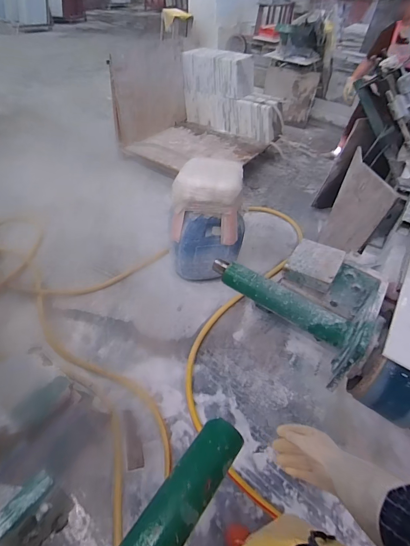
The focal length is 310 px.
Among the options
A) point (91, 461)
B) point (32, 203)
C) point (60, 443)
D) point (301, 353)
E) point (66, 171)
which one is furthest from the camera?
point (66, 171)

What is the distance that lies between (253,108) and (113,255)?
169.5 cm

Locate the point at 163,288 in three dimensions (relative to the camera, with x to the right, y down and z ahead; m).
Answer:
(-0.240, 0.073, 1.727)

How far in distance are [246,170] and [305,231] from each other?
2.488 feet

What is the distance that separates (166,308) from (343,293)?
88.5 cm

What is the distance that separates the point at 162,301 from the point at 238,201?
0.662 m

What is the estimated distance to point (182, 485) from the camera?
65.6cm

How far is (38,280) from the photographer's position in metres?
1.681

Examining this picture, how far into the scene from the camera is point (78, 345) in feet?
4.900

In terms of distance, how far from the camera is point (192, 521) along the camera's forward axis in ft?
2.066

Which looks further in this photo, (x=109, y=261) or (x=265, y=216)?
(x=265, y=216)

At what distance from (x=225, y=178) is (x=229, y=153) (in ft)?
3.703

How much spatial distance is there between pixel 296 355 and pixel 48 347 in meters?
1.172

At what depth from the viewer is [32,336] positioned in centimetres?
147.0

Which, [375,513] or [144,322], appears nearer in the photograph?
[375,513]

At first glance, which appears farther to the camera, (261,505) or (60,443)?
(261,505)

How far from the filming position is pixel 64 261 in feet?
6.039

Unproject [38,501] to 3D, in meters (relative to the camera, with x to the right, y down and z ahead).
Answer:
(-0.286, 0.381, 0.554)

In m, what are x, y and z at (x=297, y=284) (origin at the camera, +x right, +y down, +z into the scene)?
(0.420, 0.038, 1.543)

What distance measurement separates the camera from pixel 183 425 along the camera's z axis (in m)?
1.358

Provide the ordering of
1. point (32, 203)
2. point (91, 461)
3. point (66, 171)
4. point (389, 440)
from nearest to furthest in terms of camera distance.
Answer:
point (91, 461)
point (389, 440)
point (32, 203)
point (66, 171)

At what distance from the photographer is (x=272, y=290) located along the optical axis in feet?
3.364

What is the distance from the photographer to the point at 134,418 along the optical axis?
130.1 cm
